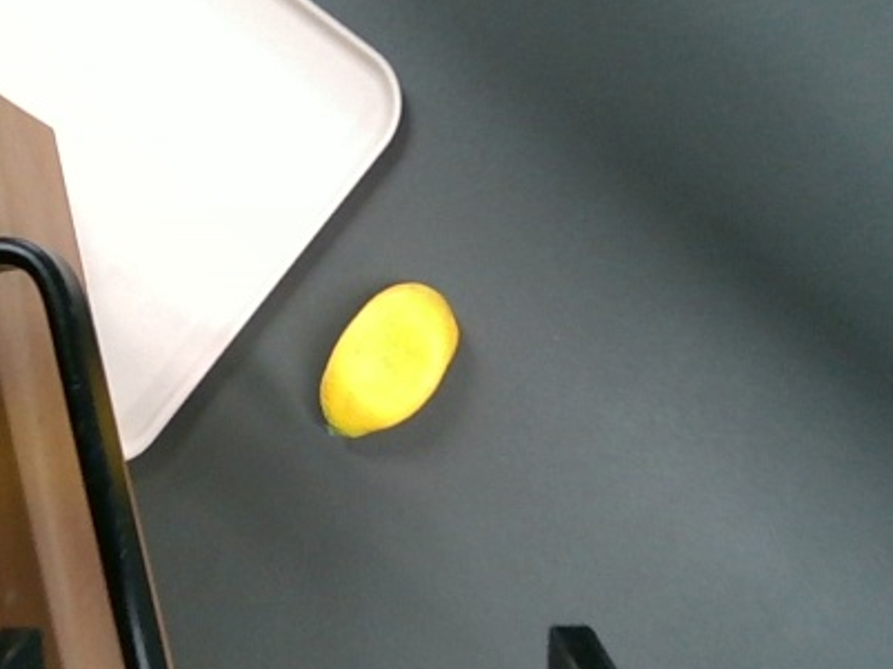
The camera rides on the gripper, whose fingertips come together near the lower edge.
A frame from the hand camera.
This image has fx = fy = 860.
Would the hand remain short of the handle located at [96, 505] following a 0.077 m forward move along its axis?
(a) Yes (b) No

(b) No

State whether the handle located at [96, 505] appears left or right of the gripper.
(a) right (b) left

(b) left

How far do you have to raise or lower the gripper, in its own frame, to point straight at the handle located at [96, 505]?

Up by 0.011 m.

